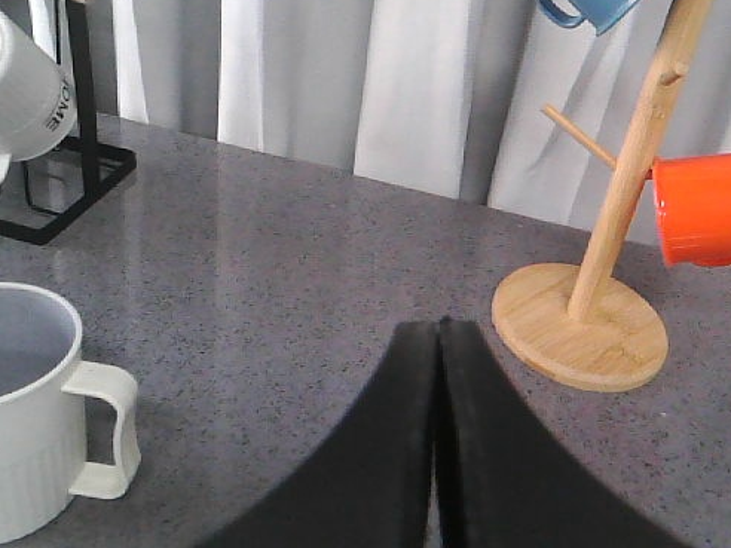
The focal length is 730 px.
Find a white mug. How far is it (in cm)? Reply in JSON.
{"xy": [26, 345], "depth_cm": 37.3}
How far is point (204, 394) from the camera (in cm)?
44.5
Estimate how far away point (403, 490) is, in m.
0.069
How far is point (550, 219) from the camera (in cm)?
69.1
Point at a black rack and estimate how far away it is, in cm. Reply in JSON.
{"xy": [104, 164], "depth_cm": 62.8}
